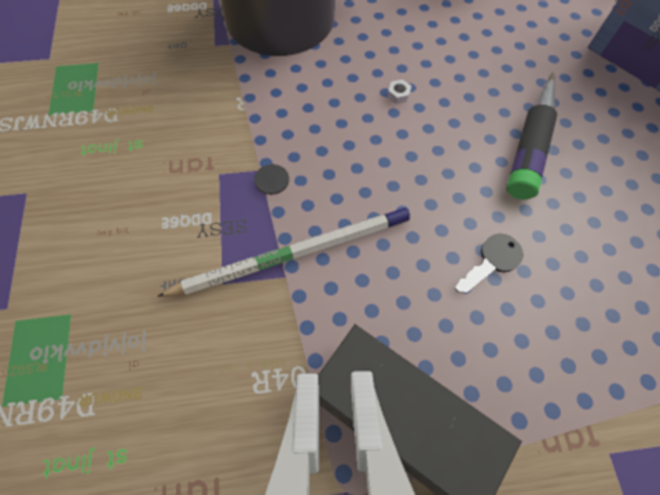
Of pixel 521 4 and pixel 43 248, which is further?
pixel 521 4

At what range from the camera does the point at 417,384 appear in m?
0.186

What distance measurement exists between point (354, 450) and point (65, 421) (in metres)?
0.136

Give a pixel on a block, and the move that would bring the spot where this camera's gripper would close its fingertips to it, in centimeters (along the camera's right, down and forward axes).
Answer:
[421,418], offset (3.5, 2.3, 3.0)

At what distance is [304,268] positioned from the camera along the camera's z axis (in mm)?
244

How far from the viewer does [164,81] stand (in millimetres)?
298

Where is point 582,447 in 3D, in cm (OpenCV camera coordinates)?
(11.7, 9.3, 21.0)

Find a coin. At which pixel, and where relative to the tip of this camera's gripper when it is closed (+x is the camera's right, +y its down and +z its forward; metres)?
(271, 179), offset (-0.036, -0.085, 0.114)

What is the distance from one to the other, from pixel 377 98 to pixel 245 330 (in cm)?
16.9

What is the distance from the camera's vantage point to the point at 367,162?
272 millimetres

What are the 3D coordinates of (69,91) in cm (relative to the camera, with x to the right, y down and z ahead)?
(-16.9, -10.1, 29.3)

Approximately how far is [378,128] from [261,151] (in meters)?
0.074

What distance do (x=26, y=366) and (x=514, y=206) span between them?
0.271 meters

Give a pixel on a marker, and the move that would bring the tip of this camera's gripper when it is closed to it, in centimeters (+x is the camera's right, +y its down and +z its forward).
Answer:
(534, 145), offset (11.5, -10.4, 10.7)

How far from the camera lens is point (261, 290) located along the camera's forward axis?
239 millimetres

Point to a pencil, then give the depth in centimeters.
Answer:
(288,253), 23.9 centimeters

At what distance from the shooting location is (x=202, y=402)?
0.710 feet

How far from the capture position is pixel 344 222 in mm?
256

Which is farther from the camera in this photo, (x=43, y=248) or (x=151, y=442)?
(x=43, y=248)

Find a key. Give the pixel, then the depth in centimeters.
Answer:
[494,260], 24.3 centimeters

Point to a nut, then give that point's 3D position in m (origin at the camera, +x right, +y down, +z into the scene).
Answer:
(399, 87), at (0.045, -0.104, 0.293)

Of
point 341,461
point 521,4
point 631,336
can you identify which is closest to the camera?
point 341,461

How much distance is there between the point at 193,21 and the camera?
32.1cm
